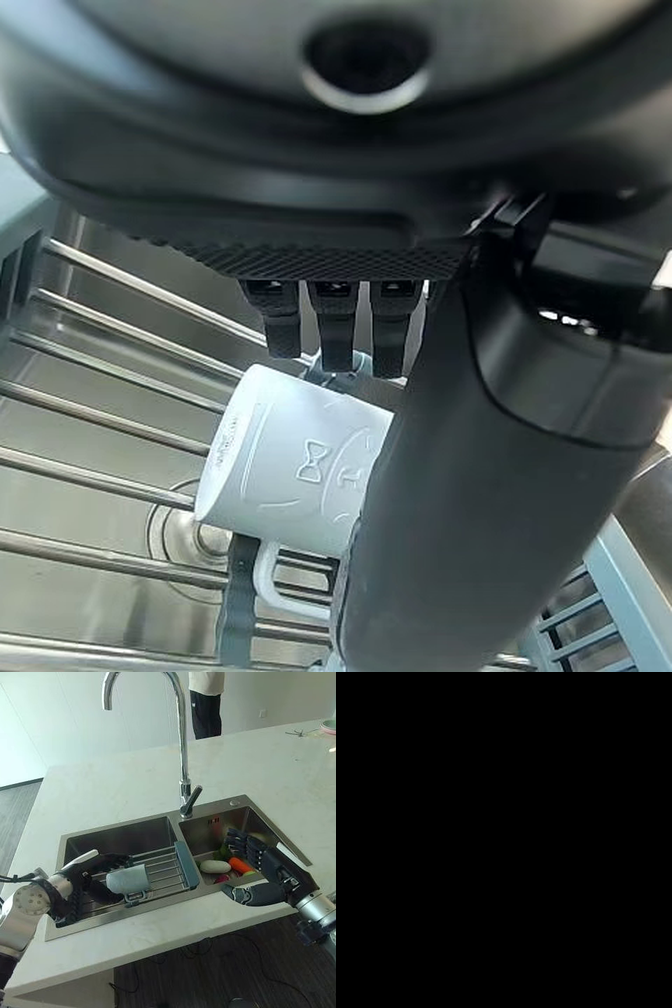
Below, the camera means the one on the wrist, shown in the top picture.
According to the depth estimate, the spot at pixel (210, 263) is 87 millimeters from the camera.
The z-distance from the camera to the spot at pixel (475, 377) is 62 millimeters.
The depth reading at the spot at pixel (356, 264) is 82 millimeters.
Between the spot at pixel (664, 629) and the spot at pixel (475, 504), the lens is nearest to the spot at pixel (475, 504).
